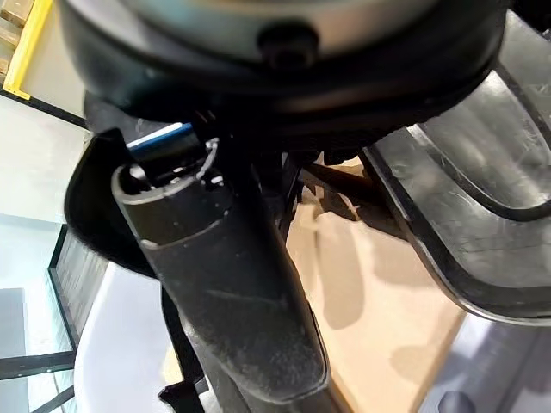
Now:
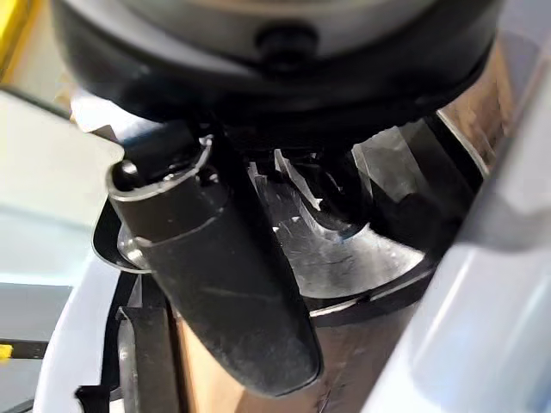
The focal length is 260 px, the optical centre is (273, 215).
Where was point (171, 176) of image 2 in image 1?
moved
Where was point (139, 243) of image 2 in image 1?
on the gripper
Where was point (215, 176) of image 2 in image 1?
moved
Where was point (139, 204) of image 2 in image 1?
on the gripper
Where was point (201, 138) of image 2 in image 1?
moved
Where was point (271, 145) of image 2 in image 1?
on the gripper
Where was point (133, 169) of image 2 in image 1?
moved
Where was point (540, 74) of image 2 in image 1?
out of view
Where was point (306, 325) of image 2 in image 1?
on the gripper
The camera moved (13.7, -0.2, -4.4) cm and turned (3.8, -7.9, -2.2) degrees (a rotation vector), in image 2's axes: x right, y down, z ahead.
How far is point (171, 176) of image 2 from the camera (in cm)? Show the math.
In image 1: it moved, so can't triangulate
Estimated depth: about 5.8 cm
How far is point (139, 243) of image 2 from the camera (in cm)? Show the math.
In image 1: it moves with the camera, so can't triangulate
Estimated depth: about 6.1 cm
